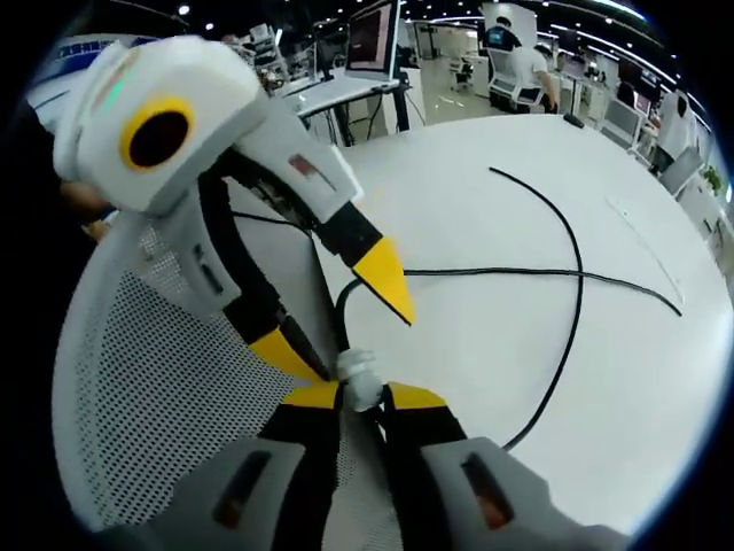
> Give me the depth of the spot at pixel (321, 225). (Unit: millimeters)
around 99 millimeters
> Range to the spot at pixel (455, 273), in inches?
around 11.3 inches
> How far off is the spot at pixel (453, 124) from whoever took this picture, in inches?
around 21.9 inches
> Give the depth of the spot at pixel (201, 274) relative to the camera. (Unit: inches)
around 3.5 inches
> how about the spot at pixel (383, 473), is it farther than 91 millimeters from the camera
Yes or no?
yes
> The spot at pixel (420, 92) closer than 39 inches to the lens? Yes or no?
no
